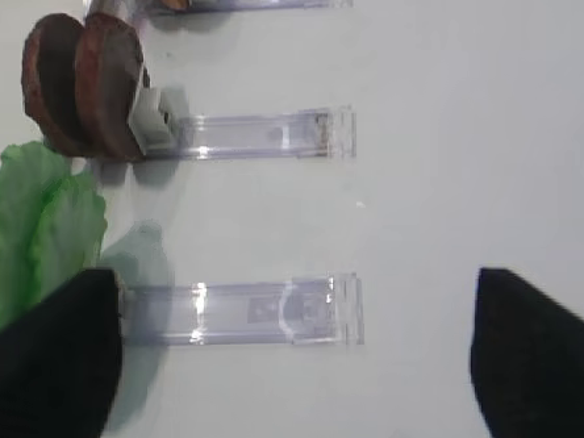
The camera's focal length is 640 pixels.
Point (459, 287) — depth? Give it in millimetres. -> The estimated depth of point (459, 287) from the camera is 356 millimetres.
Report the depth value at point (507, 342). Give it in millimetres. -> The camera depth at point (507, 342) is 105 millimetres.
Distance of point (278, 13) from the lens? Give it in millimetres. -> Point (278, 13) appears at a camera distance of 490 millimetres.
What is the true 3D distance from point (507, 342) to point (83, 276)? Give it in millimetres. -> The actual distance between point (507, 342) and point (83, 276) is close to 72 millimetres.
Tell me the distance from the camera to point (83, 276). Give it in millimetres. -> The range from the camera to point (83, 276) is 114 millimetres.
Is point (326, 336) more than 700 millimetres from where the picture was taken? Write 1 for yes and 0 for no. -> 0
